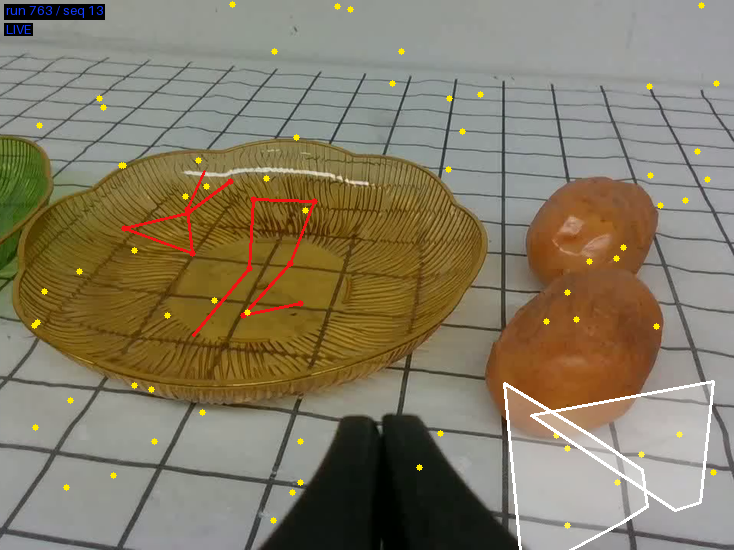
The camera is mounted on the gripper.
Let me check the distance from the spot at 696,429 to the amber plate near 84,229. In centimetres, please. 35.9 cm
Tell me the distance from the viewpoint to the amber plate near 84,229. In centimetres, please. 43.1 cm
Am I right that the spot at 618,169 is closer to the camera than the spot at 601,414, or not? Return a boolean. false
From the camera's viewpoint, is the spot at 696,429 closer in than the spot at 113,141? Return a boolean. true
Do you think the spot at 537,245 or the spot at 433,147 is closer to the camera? the spot at 537,245
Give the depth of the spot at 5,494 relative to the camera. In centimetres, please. 28.9 cm
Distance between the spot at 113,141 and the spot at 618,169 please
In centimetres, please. 42.4 cm
